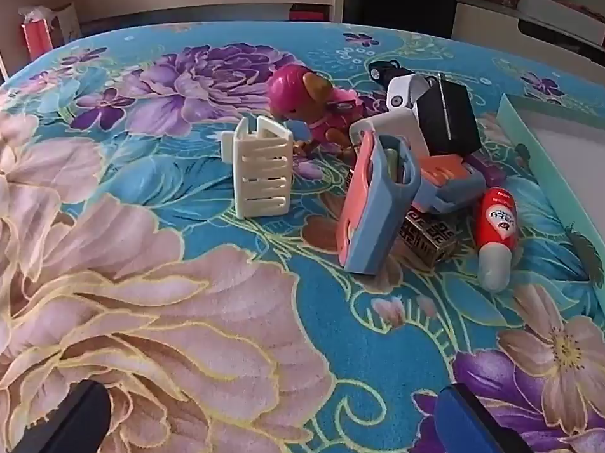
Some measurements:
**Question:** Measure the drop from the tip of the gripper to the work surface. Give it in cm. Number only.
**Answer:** 3.4

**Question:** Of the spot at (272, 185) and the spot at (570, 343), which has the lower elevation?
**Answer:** spot at (570, 343)

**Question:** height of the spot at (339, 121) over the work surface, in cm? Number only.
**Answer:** 2.1

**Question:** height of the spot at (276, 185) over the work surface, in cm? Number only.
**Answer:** 2.1

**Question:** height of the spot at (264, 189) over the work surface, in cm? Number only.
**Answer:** 2.0

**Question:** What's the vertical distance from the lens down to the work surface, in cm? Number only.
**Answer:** 16.0

